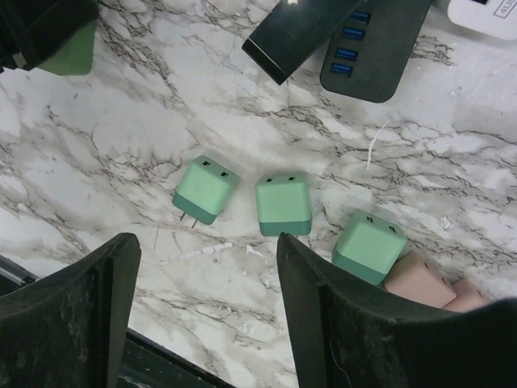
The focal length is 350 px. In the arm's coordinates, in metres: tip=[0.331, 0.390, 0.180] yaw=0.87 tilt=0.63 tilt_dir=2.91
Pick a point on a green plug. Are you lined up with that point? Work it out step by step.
Green plug: at (281, 190)
Going straight down, the gripper lands at: (272, 162)
Error right in the image ~ 0.012 m
Error up in the image ~ -0.016 m
Image right, in the arm's axes = (cos(yaw), sin(yaw)) = (cos(0.87), sin(0.87)) = (0.645, 0.764)
Image up, in the arm's axes = (-sin(yaw), cos(yaw)) = (-0.764, 0.645)
Move = error right * image right + error up * image up = 0.012 * (0.645, 0.764) + (-0.016) * (-0.764, 0.645) = (0.020, -0.001) m
Goal = tip + move = (0.331, 0.390) + (0.020, -0.001) = (0.351, 0.389) m
Length of the move = sqrt(0.020**2 + (-0.001)**2) = 0.02002 m
Lined up (within 0.02 m)? 0.02002 >= 0.02, so no
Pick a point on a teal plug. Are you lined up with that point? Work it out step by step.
Teal plug: at (371, 240)
Going straight down, the gripper lands at: (272, 162)
Error right in the image ~ 0.082 m
Error up in the image ~ -0.050 m
Image right, in the arm's axes = (cos(yaw), sin(yaw)) = (cos(0.87), sin(0.87)) = (0.645, 0.764)
Image up, in the arm's axes = (-sin(yaw), cos(yaw)) = (-0.764, 0.645)
Move = error right * image right + error up * image up = 0.082 * (0.645, 0.764) + (-0.050) * (-0.764, 0.645) = (0.091, 0.030) m
Goal = tip + move = (0.331, 0.390) + (0.091, 0.030) = (0.422, 0.420) m
Length of the move = sqrt(0.091**2 + 0.030**2) = 0.096 m
Lined up (within 0.02 m)? 0.096 >= 0.02, so no
